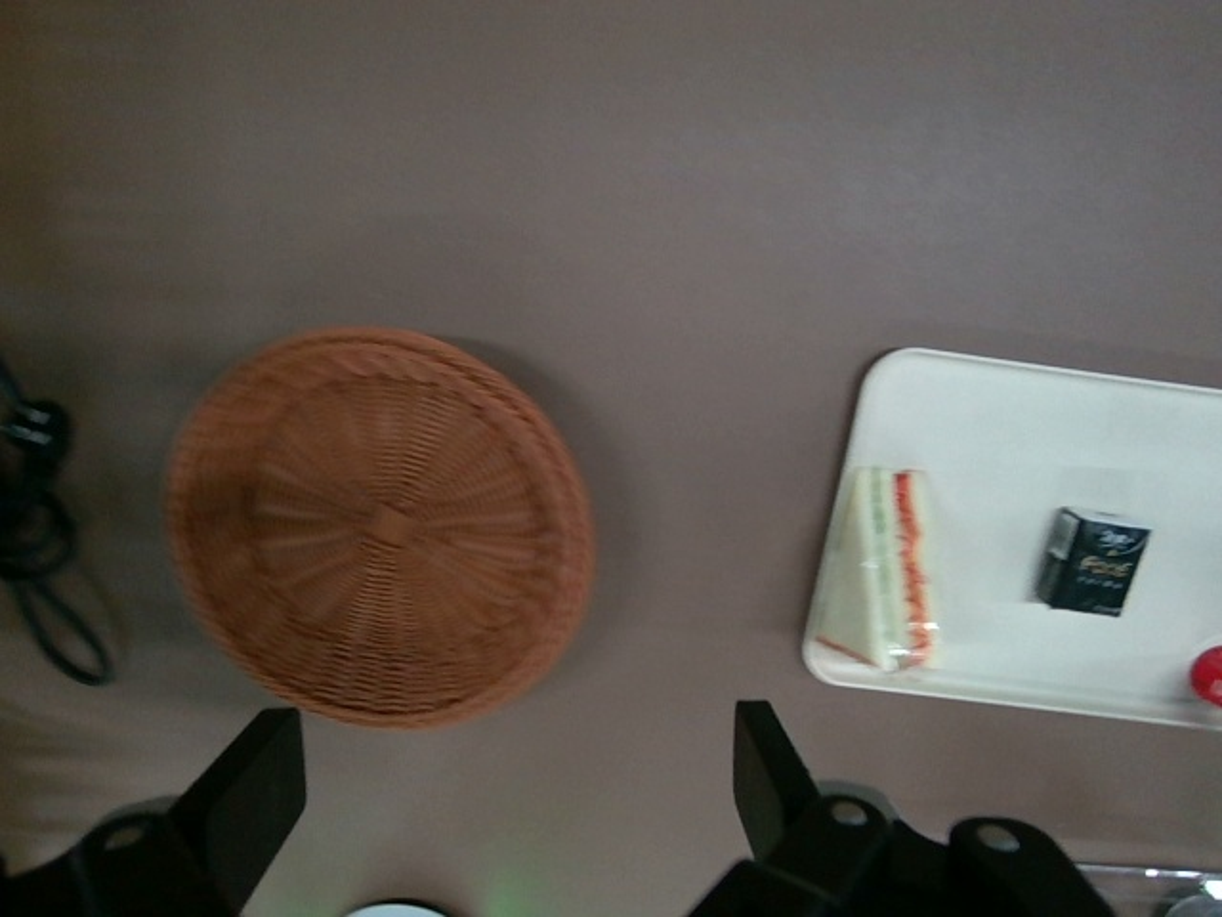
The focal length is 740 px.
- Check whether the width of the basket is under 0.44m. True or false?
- True
